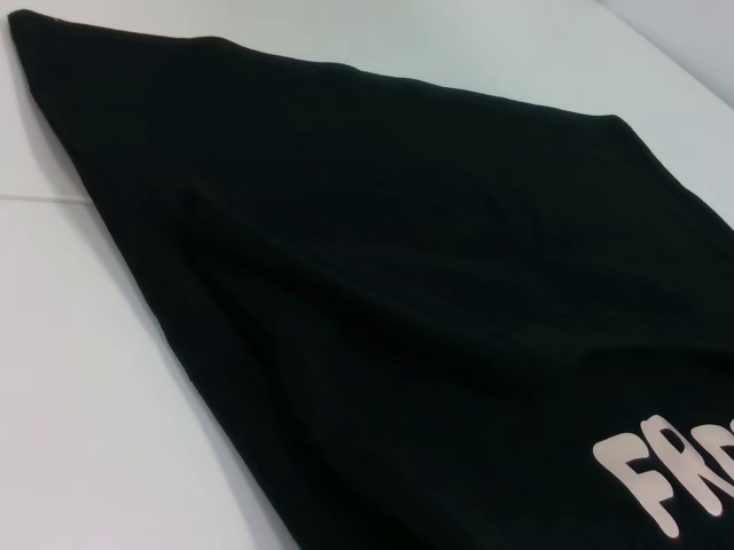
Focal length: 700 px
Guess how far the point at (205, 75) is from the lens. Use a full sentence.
The point at (205, 75) sits 0.424 m from the camera.

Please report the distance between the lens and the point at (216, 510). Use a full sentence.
In camera coordinates, the point at (216, 510) has a depth of 0.220 m.

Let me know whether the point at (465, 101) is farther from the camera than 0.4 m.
yes

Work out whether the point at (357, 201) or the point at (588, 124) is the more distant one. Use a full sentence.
Seen from the camera, of the point at (357, 201) and the point at (588, 124) the further one is the point at (588, 124).

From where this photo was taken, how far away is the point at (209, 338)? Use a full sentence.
Judging by eye, the point at (209, 338) is 0.266 m from the camera.

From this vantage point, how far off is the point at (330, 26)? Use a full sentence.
Looking through the camera, the point at (330, 26) is about 0.567 m away.

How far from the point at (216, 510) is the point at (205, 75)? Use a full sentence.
The vector from the point at (205, 75) to the point at (216, 510) has a length of 0.287 m.

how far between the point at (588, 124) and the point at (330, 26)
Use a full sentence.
Going straight from the point at (588, 124) to the point at (330, 26) covers 0.249 m.

